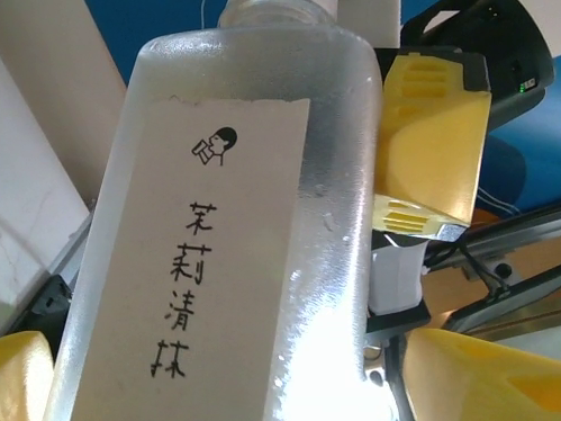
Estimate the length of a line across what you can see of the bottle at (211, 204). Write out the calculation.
True size ~ 5.2 cm
Edges: (98, 197), (370, 215)
Apparent size = sqrt((370 - 98)**2 + (215 - 197)**2) = 273 px
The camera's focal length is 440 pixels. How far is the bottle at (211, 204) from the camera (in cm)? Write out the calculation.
Depth = focal length * true size / apparent size = 440 * 5.2 / 273 = 8.4 cm
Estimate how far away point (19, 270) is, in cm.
51.0
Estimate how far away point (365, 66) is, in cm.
8.9
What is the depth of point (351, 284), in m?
0.078
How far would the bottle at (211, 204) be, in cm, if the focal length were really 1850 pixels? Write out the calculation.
Depth = focal length * true size / apparent size = 1850 * 5.2 / 273 = 35.2 cm
